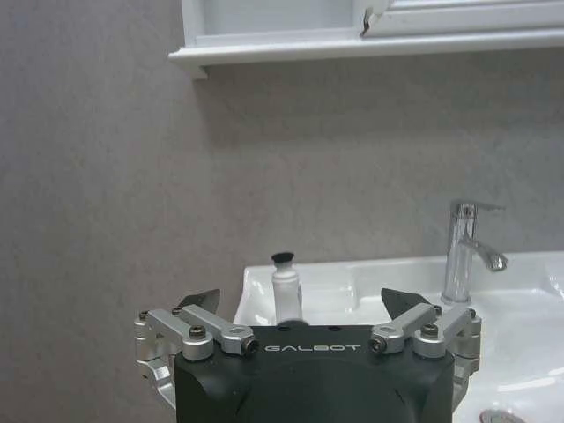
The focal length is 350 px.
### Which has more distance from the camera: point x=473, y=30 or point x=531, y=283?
Point x=531, y=283

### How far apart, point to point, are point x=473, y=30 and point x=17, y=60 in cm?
76.5 centimeters

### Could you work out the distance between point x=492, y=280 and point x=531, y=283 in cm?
7.4 centimeters

